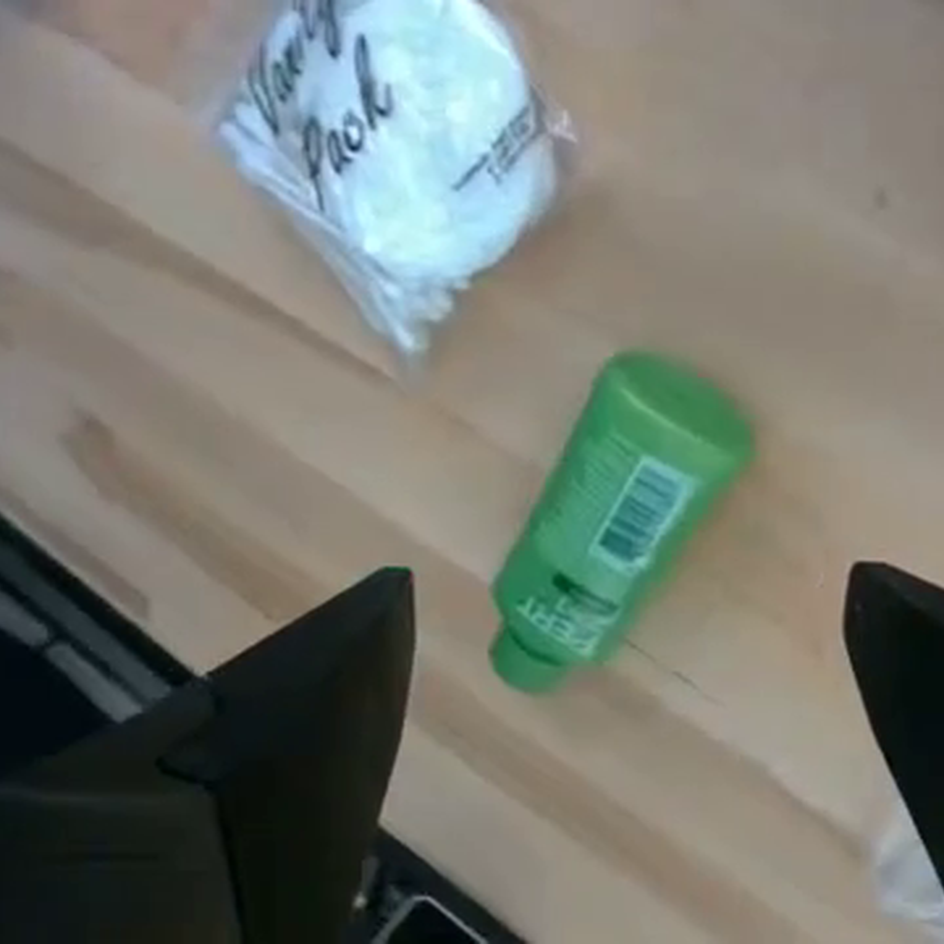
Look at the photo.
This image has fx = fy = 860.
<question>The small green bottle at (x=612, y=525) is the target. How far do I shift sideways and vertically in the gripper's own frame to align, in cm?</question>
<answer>left by 0.1 cm and down by 2.3 cm</answer>
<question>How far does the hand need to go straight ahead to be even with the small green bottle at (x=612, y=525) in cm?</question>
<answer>7.9 cm</answer>
